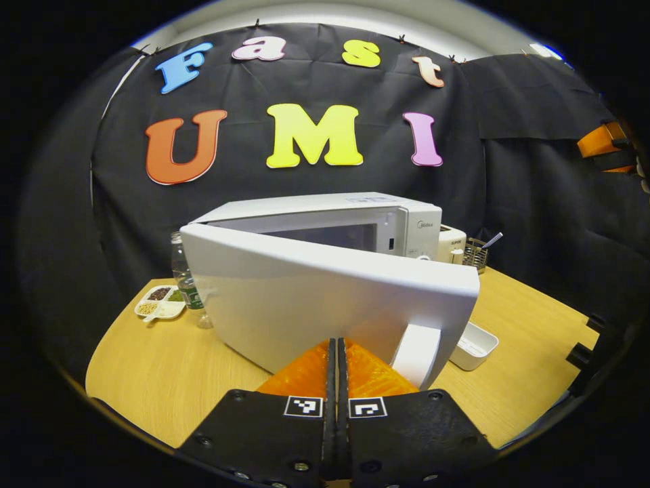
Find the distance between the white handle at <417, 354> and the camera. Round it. Close to 0.09 m.
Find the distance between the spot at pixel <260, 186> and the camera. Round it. Close to 0.66 m.
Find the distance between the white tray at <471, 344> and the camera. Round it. Close to 0.27 m.
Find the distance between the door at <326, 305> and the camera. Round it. Close to 0.14 m.
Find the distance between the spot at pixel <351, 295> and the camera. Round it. Close to 0.13 m.
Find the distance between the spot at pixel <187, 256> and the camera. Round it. Close to 0.25 m.
